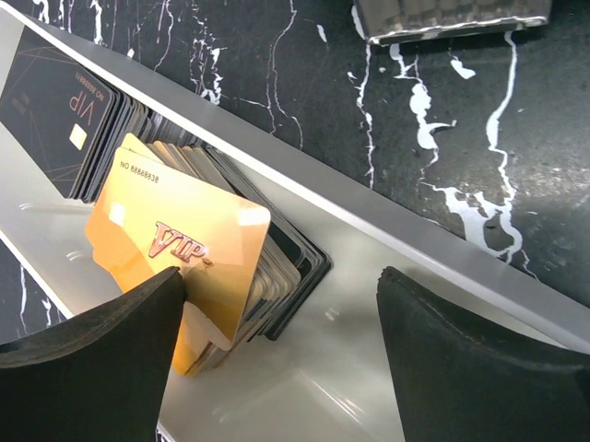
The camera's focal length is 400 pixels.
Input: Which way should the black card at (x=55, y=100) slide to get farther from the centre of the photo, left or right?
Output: left
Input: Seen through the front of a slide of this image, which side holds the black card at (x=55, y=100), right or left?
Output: left
